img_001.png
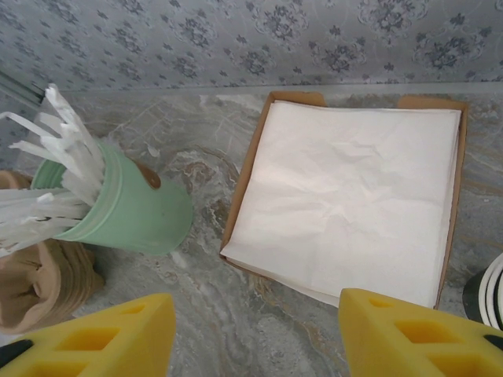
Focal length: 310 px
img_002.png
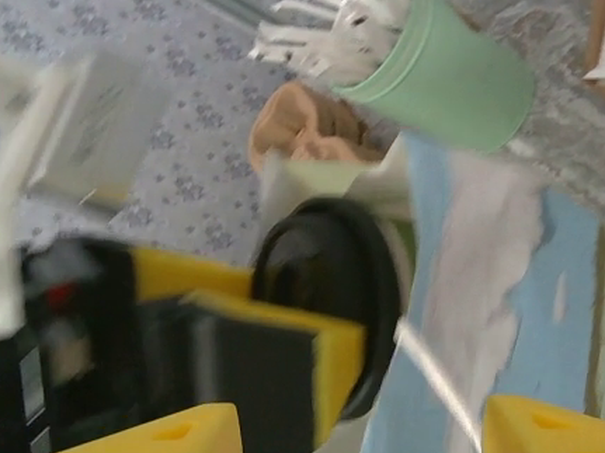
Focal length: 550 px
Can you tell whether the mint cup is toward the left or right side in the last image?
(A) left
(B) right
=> B
